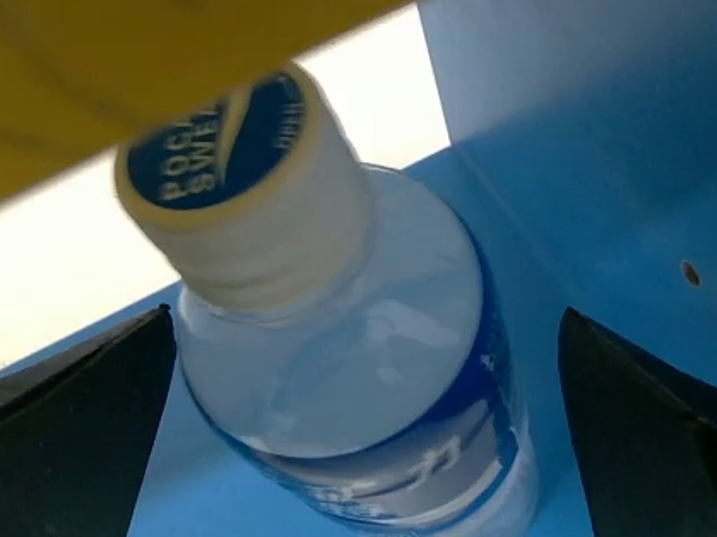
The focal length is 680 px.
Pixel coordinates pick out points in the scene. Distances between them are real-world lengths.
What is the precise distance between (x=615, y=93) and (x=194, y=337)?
0.10 meters

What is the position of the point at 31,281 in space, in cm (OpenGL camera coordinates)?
(-17.9, -0.7, -37.4)

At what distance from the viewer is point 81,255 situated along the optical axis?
1.226ft

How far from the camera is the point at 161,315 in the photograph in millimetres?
150

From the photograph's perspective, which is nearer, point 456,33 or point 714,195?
point 714,195

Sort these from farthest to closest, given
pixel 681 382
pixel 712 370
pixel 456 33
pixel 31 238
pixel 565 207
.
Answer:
pixel 31 238 → pixel 456 33 → pixel 565 207 → pixel 712 370 → pixel 681 382

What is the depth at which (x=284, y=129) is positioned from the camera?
0.09 m

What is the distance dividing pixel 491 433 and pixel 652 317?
0.07 meters

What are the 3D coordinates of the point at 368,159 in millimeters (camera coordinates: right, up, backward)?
(6, 57, -354)

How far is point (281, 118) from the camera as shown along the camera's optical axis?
92 millimetres

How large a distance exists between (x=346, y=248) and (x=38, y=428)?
0.168 feet

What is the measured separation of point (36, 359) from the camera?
34.4 centimetres

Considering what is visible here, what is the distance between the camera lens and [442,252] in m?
0.12

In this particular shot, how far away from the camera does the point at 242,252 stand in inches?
3.74

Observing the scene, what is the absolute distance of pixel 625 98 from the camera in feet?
0.45

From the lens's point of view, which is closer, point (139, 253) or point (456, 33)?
point (456, 33)

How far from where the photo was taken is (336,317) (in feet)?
0.38

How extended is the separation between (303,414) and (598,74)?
9.6 cm

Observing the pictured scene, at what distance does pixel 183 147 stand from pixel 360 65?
1.029ft

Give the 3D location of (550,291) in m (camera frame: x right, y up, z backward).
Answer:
(0.081, -0.010, -0.280)

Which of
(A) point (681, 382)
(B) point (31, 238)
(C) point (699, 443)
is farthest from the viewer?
(B) point (31, 238)

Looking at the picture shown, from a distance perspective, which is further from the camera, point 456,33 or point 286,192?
point 456,33

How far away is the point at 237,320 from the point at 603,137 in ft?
0.33
